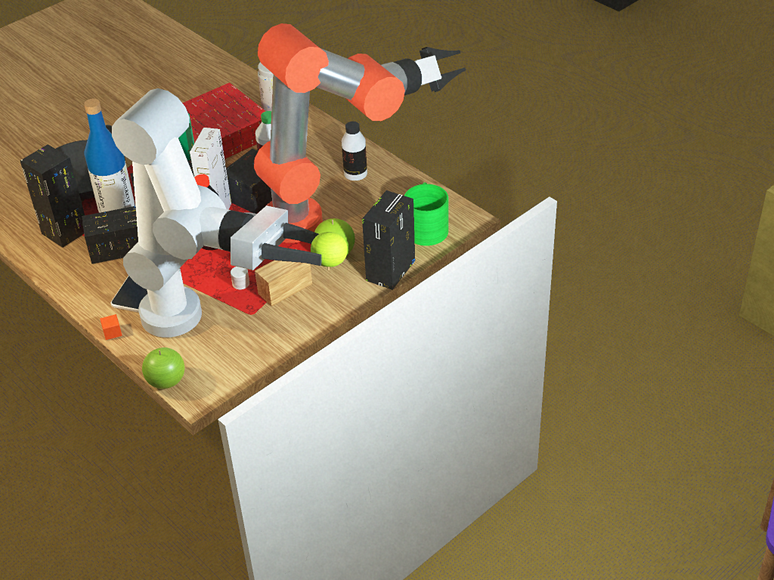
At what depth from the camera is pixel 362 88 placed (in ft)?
7.753

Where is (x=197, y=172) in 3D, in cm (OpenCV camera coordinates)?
(-38.2, -23.7, 250.6)

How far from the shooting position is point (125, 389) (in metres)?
3.249

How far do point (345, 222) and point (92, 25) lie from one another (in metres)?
1.142

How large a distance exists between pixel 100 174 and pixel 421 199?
2.145 feet

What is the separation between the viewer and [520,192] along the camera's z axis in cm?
379.1

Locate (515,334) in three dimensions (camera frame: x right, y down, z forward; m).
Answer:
(0.267, 0.094, 2.590)

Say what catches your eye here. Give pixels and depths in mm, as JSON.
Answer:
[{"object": "block", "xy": [282, 280], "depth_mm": 2402}]

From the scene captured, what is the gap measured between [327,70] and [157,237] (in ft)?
1.570

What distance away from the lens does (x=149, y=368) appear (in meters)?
2.231

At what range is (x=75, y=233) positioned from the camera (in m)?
2.585

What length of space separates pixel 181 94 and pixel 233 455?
117.8 centimetres

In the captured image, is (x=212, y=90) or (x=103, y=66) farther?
(x=103, y=66)

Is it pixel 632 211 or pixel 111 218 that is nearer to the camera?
pixel 111 218

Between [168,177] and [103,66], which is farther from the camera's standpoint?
[103,66]

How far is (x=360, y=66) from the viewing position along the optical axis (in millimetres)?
2382

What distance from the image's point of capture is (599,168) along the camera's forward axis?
152.14 inches

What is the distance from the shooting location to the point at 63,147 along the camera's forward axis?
2748mm
